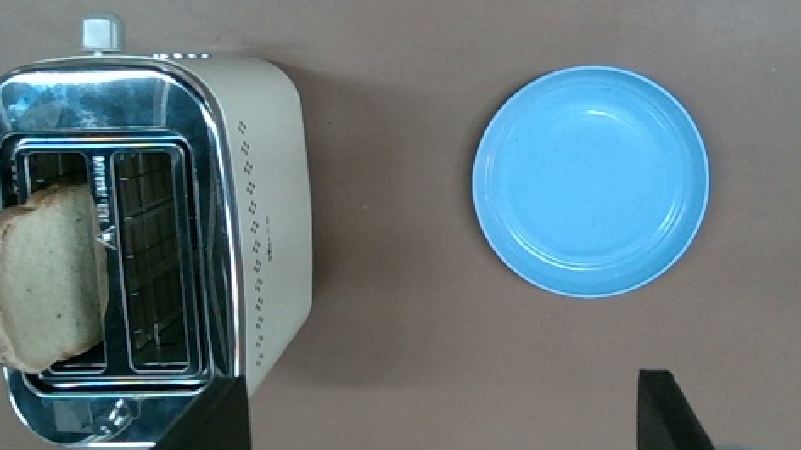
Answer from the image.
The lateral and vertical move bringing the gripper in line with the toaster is 171 mm to the left and 39 mm up.
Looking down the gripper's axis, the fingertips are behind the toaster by 228 mm.
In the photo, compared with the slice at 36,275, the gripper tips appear lower.
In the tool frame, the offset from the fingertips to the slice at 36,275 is 252 mm to the left, 35 mm down and 209 mm forward.
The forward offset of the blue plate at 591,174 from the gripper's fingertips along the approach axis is 401 mm.
